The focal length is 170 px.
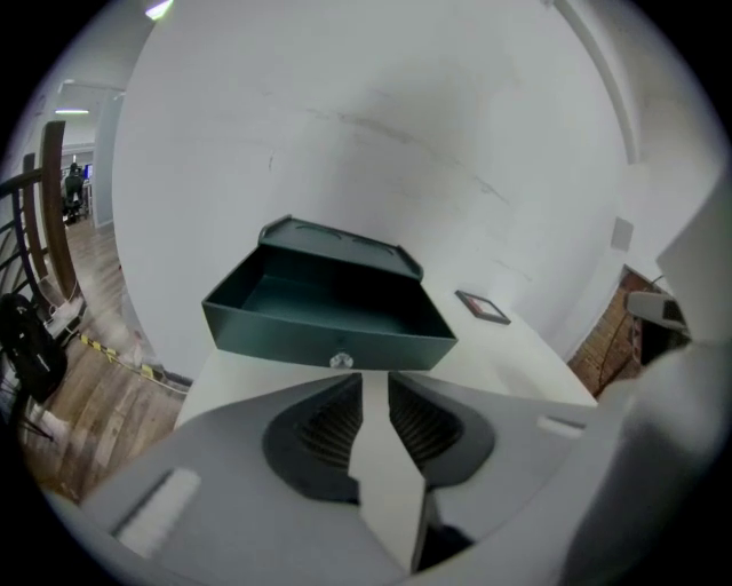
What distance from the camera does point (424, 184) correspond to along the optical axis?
307 millimetres

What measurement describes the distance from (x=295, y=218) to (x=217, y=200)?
0.167 meters

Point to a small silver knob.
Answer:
(341,363)

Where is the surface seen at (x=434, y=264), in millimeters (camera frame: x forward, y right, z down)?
(411, 165, -69)

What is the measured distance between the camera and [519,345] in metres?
0.350

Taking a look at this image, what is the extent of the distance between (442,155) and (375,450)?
1.526ft

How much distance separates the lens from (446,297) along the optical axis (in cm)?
42.9

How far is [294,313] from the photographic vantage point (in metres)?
0.214

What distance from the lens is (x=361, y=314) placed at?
0.258 meters

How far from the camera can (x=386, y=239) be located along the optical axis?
1.179ft

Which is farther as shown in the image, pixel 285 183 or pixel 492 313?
pixel 492 313

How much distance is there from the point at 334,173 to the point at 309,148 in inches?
2.54

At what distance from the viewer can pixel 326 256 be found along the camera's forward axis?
0.220m

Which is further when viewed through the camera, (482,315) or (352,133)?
(482,315)

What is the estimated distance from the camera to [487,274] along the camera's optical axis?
45.6cm

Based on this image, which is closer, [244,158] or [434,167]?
[244,158]

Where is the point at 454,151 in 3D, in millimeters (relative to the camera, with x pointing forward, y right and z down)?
(272, 178, -289)

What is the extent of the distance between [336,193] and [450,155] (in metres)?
0.245
